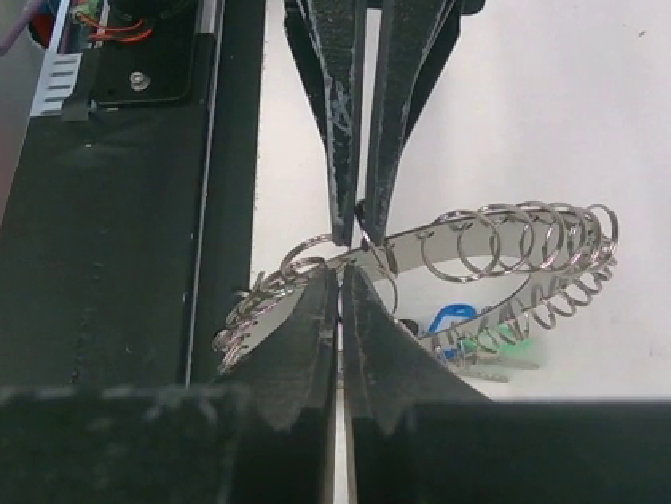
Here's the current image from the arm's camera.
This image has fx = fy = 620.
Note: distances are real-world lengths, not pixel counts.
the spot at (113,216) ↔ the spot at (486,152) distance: 244 mm
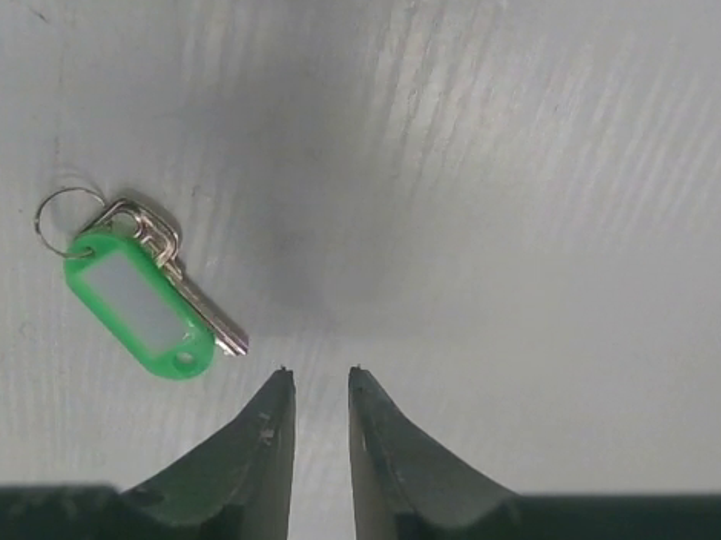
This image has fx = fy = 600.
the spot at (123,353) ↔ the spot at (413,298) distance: 84 mm
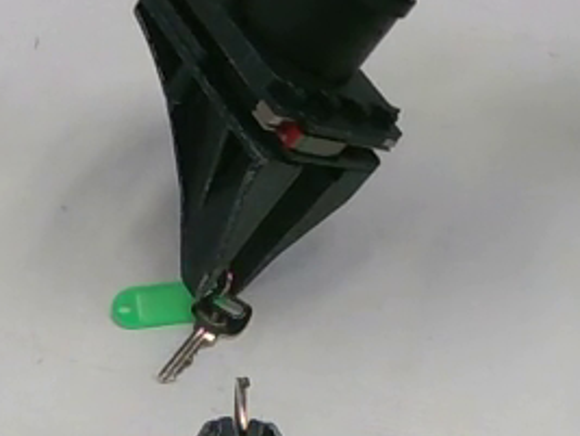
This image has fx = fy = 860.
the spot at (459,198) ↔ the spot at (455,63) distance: 123 mm
